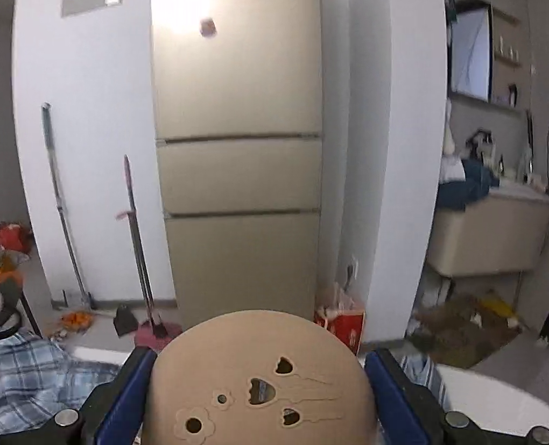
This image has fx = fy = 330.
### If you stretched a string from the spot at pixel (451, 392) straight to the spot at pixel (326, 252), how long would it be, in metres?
1.383 m

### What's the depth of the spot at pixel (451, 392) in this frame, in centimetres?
35.3 cm

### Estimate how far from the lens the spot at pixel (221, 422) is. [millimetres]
82 mm

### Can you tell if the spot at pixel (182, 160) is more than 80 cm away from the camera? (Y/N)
Y

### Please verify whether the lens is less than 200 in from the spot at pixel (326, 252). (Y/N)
Y

